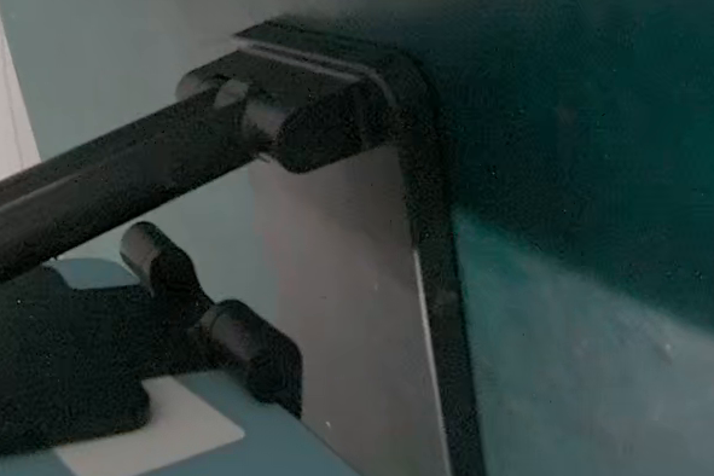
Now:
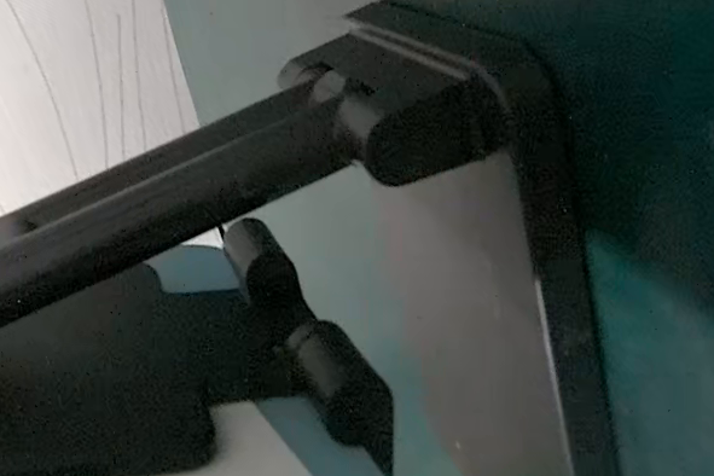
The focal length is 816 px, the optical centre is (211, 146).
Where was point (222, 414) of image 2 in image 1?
[151, 386]
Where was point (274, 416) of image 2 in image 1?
[195, 385]
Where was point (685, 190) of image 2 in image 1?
[537, 161]
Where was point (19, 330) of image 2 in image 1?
out of view
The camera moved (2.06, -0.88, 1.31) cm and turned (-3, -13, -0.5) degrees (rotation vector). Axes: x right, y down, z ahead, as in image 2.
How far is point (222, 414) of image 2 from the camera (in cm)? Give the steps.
Match in image 1: (151, 386)
Lens distortion: small, but non-square pixels can throw off triangulation
Estimated depth ~ 13.8 cm
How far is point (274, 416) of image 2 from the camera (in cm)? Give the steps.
Match in image 1: (195, 385)
Lens distortion: small, but non-square pixels can throw off triangulation
Estimated depth ~ 13.8 cm
